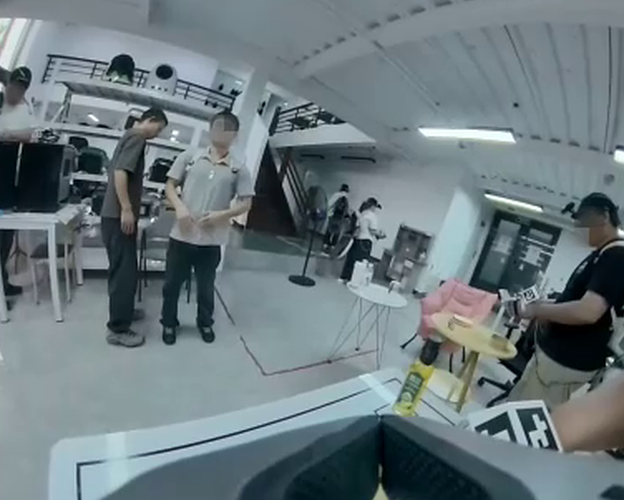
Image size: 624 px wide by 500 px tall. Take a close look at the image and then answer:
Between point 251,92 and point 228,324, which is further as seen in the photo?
point 251,92

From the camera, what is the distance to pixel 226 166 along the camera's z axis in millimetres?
1660

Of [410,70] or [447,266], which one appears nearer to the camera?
[410,70]

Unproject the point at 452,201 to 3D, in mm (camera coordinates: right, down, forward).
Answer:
(2518, -976, 4173)

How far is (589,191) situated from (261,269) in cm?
531.4

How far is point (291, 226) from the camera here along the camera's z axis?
20.480ft

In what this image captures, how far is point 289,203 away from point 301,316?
4175mm

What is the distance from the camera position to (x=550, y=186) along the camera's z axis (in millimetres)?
3120

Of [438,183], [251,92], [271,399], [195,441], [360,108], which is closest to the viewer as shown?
[195,441]

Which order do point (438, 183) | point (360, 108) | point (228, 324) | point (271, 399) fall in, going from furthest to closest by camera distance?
1. point (438, 183)
2. point (360, 108)
3. point (228, 324)
4. point (271, 399)

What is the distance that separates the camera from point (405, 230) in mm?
4776

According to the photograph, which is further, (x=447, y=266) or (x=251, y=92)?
(x=447, y=266)

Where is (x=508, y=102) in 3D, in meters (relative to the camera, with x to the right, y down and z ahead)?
(1.872, -1.637, 1.948)

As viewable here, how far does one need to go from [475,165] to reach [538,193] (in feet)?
4.354

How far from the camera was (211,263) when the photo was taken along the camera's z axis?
71.95 inches

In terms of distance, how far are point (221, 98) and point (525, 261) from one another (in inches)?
382.52

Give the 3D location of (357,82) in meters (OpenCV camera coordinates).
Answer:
(0.478, -2.171, 2.994)

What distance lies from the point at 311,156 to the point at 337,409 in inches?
256.98

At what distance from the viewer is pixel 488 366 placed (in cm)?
218.3

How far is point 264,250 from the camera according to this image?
4.039 meters

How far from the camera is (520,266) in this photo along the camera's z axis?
3883 millimetres

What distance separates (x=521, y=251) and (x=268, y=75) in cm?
522.8

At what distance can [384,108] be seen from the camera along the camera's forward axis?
3441mm
